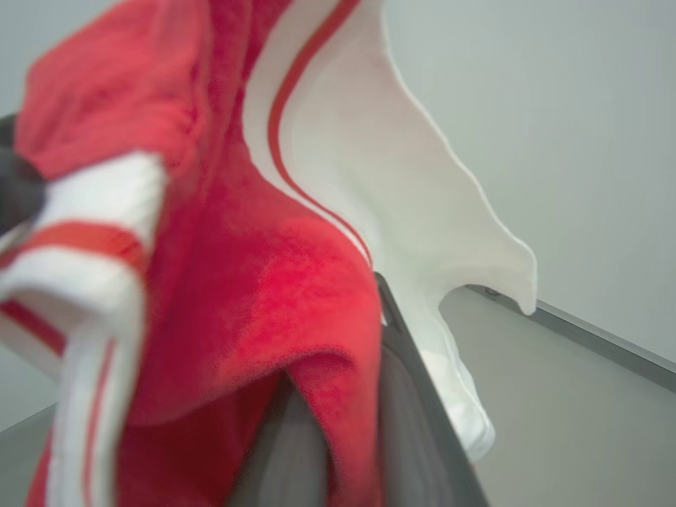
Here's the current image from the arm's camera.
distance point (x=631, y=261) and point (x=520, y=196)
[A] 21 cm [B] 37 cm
[A] 21 cm
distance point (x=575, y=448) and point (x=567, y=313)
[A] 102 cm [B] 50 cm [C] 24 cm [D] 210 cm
[C] 24 cm
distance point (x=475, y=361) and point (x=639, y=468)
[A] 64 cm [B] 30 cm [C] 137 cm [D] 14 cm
[B] 30 cm
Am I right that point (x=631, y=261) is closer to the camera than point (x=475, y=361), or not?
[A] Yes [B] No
[A] Yes
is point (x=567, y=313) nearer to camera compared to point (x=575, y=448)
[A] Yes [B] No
[B] No
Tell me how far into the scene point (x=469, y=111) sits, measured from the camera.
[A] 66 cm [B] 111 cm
[A] 66 cm
